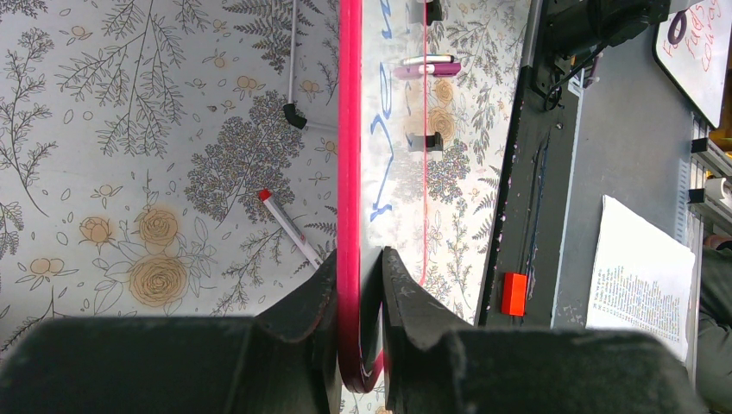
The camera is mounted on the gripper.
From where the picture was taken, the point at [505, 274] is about forty-seven centimetres away.
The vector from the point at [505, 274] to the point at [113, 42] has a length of forty-six centimetres.
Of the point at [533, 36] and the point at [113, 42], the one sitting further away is the point at [533, 36].
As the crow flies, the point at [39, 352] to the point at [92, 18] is thirty-four centimetres.
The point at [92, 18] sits twenty-seven centimetres from the camera.
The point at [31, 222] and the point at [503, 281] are forty-six centimetres apart.
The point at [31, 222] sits twenty-five centimetres from the camera.
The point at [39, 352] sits three centimetres from the camera.
